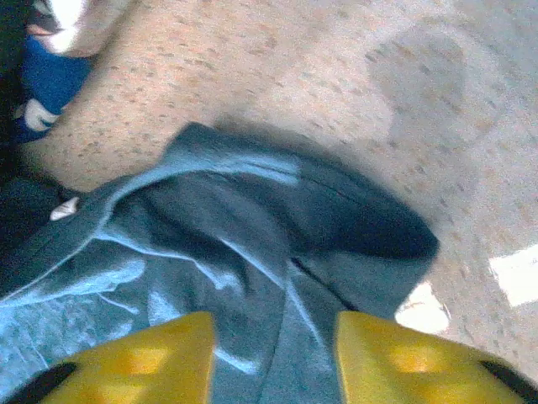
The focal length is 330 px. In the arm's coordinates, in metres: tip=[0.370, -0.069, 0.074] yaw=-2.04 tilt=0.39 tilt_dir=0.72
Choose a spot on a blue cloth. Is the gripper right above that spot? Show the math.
Blue cloth: at (271, 239)
Going straight down, the gripper lands at: (317, 251)
Error right in the image ≈ -0.021 m
Error up in the image ≈ 0.003 m
Image right, in the arm's axes = (cos(yaw), sin(yaw)) = (cos(-2.04), sin(-2.04)) = (-0.452, -0.892)
Image up, in the arm's axes = (-sin(yaw), cos(yaw)) = (0.892, -0.452)
Move = error right × image right + error up × image up = -0.021 × (-0.452, -0.892) + 0.003 × (0.892, -0.452) = (0.012, 0.017) m
New position = tip + move = (0.370, -0.069) + (0.012, 0.017) = (0.382, -0.052) m
Length of the move = √(0.012² + 0.017²) = 0.021 m
Lined up (within 0.02 m)? 0.021 ≥ 0.02, so no
